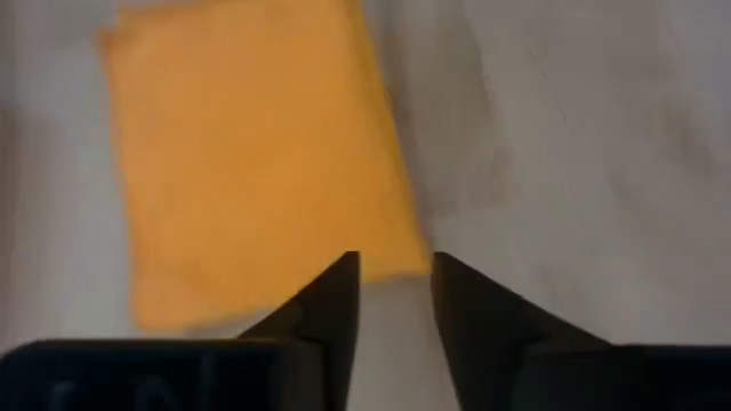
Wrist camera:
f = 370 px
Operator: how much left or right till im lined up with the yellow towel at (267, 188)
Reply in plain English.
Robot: With respect to the gripper tips, the lateral displacement of the yellow towel is 66 mm to the left.
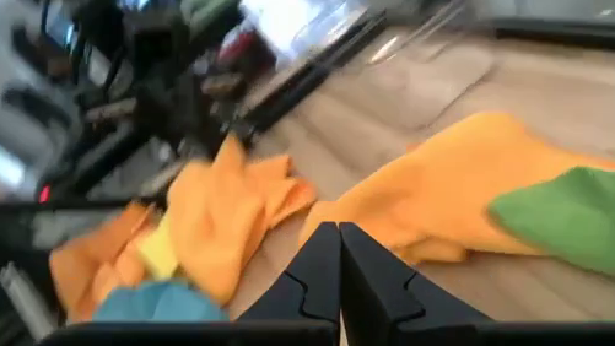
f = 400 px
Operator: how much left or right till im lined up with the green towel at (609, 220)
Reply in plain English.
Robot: With respect to the gripper tips, the lateral displacement of the green towel at (609, 220) is 188 mm to the right.
